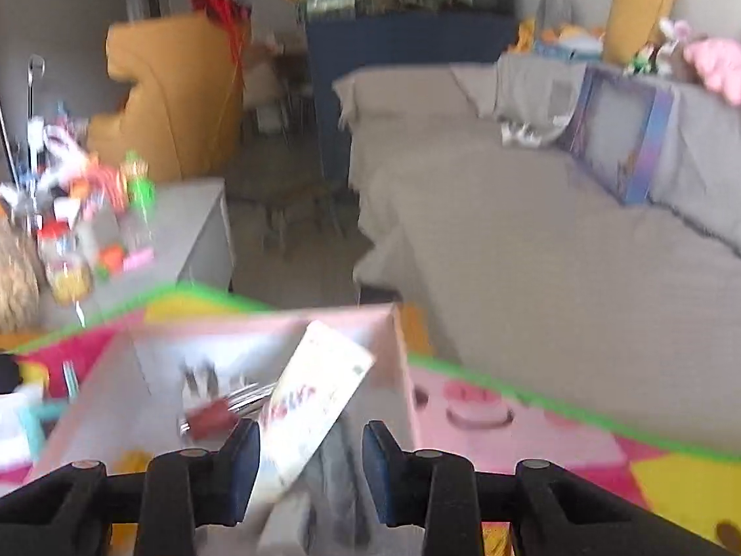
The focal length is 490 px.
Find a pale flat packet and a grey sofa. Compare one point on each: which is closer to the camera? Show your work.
Pale flat packet: pixel (302, 418), depth ~ 27.8 cm
Grey sofa: pixel (565, 241), depth ~ 70.2 cm
Compare the depths: 27.8 < 70.2
Closer: pale flat packet
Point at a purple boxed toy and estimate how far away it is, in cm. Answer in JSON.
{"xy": [624, 136], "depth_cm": 88.5}
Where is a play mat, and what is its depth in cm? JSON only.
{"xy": [696, 484], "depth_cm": 24.6}
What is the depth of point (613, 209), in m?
0.824
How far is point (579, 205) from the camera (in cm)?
85.7
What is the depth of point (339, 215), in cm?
198.4
